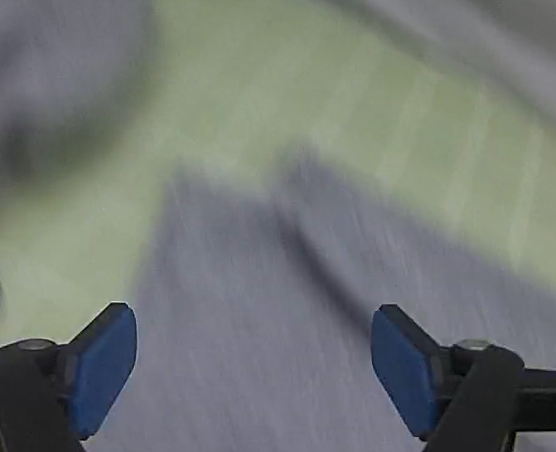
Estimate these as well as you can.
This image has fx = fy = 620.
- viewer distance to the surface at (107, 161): 28.4 cm
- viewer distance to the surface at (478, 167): 32.3 cm
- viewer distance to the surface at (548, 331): 28.1 cm
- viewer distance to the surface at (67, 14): 26.4 cm
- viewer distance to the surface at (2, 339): 23.4 cm
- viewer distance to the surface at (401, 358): 11.4 cm
